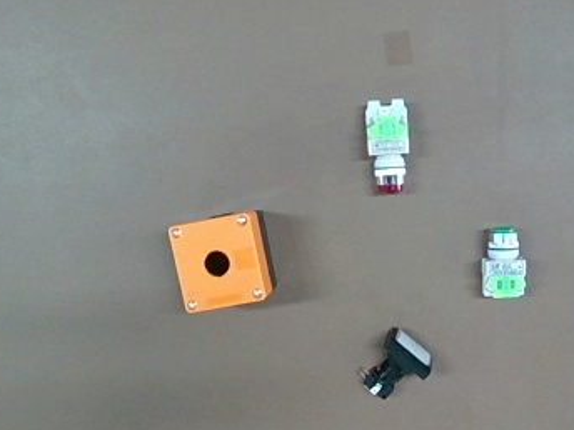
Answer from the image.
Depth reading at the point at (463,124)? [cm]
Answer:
58.7 cm
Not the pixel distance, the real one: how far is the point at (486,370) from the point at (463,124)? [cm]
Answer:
23.6 cm
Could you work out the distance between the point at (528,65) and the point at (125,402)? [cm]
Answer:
50.0 cm
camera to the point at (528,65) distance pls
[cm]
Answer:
57.5 cm
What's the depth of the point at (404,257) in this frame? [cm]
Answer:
60.2 cm
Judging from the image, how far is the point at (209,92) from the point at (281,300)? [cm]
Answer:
20.5 cm
